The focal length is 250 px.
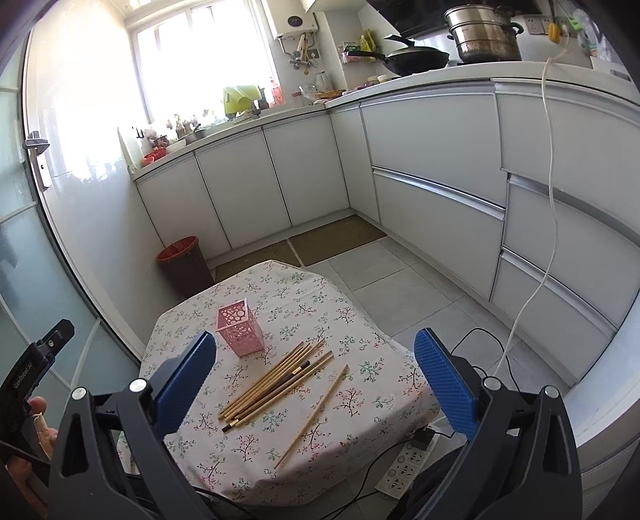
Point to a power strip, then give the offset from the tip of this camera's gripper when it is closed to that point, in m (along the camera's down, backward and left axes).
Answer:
[406,464], offset (0.420, -0.267, -0.205)

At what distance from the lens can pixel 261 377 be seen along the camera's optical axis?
1.479 ft

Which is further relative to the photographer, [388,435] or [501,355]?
[501,355]

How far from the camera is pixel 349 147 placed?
1204 mm

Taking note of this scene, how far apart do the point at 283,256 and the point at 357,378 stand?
1.04 m

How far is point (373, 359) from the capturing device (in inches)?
17.10

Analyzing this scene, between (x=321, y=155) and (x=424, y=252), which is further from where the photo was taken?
(x=321, y=155)

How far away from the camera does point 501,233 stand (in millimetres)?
519

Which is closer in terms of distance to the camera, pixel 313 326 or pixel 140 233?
pixel 313 326

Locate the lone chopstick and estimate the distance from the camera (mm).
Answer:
[312,417], 360 mm

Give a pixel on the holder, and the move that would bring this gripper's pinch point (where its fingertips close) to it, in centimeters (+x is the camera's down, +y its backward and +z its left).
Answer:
(240, 329), offset (9.7, -34.8, 15.6)

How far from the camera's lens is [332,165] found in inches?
54.88

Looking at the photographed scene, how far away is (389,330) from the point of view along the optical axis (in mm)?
788

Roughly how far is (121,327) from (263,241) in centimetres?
105.5

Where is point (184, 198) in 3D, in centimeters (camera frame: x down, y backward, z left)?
(-37.3, -121.2, 74.1)

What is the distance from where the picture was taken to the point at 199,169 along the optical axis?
1165mm

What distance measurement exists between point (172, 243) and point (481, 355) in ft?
5.25

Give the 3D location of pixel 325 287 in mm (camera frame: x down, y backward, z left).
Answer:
(59, -656, -26)

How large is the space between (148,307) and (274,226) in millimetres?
867

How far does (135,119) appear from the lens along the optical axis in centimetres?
111.5
